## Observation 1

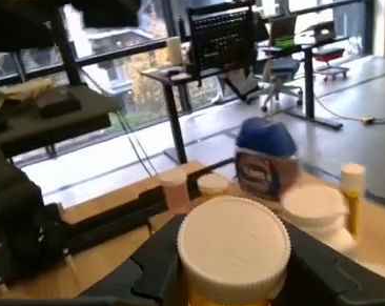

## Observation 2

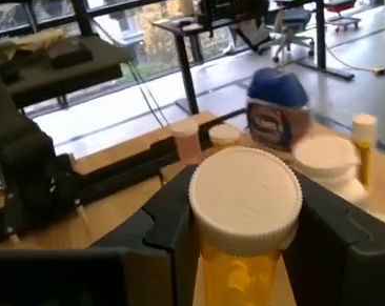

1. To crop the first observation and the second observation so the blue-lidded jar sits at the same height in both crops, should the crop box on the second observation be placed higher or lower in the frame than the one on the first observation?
higher
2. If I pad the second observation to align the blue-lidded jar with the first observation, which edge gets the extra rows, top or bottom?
top
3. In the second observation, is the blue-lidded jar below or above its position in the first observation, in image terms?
above
